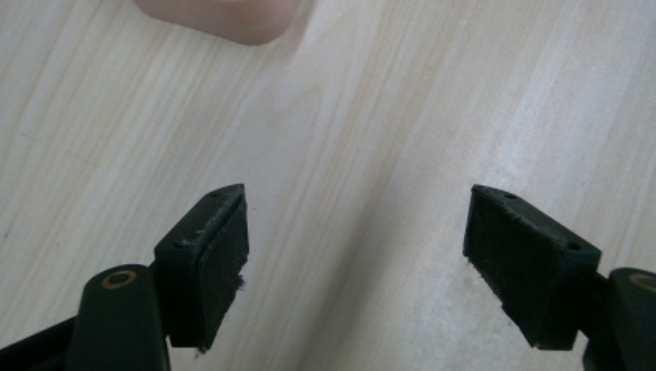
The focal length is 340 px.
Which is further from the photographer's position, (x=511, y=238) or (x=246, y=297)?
(x=246, y=297)

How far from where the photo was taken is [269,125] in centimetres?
15.8

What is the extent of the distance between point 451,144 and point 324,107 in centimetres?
6.1

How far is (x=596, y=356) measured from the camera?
64 mm

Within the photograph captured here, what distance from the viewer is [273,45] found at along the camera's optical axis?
0.530 ft

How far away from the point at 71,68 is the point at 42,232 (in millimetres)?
82

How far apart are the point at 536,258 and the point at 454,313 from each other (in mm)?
84

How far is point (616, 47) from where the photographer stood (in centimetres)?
15.3

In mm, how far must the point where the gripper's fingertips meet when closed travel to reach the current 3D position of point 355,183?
41

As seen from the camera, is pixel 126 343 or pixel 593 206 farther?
pixel 593 206

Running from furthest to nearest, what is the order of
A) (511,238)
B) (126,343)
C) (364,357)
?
(364,357) → (511,238) → (126,343)

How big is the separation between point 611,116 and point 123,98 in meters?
0.229

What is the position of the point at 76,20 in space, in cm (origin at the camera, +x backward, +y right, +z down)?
(-16.8, -12.7, -8.4)

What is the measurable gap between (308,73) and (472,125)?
0.262 feet

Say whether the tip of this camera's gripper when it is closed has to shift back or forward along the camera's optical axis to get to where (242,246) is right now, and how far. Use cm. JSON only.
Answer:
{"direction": "back", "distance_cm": 2.1}

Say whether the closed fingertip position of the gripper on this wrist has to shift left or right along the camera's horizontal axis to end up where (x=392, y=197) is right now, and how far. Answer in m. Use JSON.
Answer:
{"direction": "right", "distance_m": 0.019}

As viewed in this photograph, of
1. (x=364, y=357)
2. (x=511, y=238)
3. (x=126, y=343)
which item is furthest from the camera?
(x=364, y=357)

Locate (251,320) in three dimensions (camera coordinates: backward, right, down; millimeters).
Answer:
(-150, -34, 61)

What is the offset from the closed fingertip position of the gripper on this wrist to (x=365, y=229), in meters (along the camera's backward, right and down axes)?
(-0.038, 0.007, 0.012)

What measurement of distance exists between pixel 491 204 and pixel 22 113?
8.40 inches

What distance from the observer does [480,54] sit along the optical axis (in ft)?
0.512

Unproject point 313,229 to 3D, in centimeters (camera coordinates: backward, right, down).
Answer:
(-15.2, -0.7, 2.0)

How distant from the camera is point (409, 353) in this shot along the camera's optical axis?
146 mm

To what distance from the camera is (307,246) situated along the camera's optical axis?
15.2 cm

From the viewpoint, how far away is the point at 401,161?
15.3 centimetres

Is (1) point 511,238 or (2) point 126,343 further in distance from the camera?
(1) point 511,238

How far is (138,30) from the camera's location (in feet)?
0.544
